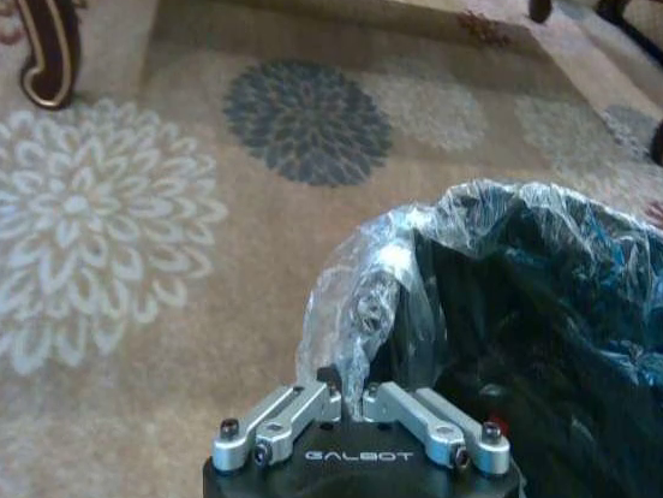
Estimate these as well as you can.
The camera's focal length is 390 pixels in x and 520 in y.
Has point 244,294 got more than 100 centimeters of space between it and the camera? no
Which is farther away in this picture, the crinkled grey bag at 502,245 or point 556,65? point 556,65
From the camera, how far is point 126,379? 46.7 centimeters
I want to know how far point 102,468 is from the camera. 41.3 centimeters
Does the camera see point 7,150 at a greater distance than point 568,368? yes
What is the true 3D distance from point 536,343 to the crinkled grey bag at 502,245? 5.2 centimeters
